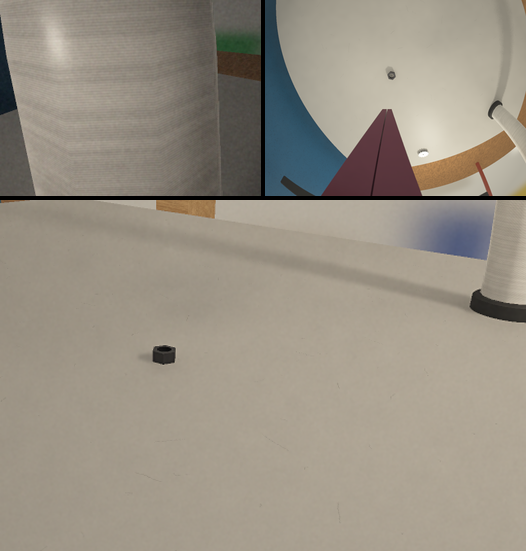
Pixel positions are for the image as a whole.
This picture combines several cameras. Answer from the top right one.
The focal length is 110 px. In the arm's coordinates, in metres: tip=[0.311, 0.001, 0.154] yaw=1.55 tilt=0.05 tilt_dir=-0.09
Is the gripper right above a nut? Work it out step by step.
Nut: pixel (391, 78)
Going straight down, the gripper lands at: (393, 73)
Offset right in the image: about -0.005 m
Offset up in the image: about -0.012 m
Image right, in the arm's axes = (cos(yaw), sin(yaw)) = (cos(1.55), sin(1.55)) = (0.021, 1.000)
Image up, in the arm's axes = (-sin(yaw), cos(yaw)) = (-1.000, 0.021)
Move = offset right * image right + offset up * image up = -0.005 * (0.021, 1.000) + (-0.012) * (-1.000, 0.021) = (0.012, -0.005) m
Goal = tip + move = (0.311, 0.001) + (0.012, -0.005) = (0.323, -0.004) m
Length of the move = sqrt(0.012^2 + (-0.005)^2) = 0.013 m
Lined up (within 0.02 m)? 0.013 < 0.02, so yes
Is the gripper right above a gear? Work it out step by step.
Gear: pixel (422, 153)
Going straight down, the gripper lands at: (393, 73)
Offset right in the image: about 0.131 m
Offset up in the image: about -0.347 m
Image right, in the arm's axes = (cos(yaw), sin(yaw)) = (cos(1.55), sin(1.55)) = (0.021, 1.000)
Image up, in the arm's axes = (-sin(yaw), cos(yaw)) = (-1.000, 0.021)
Move = offset right * image right + offset up * image up = 0.131 * (0.021, 1.000) + (-0.347) * (-1.000, 0.021) = (0.350, 0.124) m
Goal = tip + move = (0.311, 0.001) + (0.350, 0.124) = (0.661, 0.125) m
Length of the move = sqrt(0.350^2 + 0.124^2) = 0.371 m
Lined up (within 0.02 m)? 0.371 >= 0.02, so no
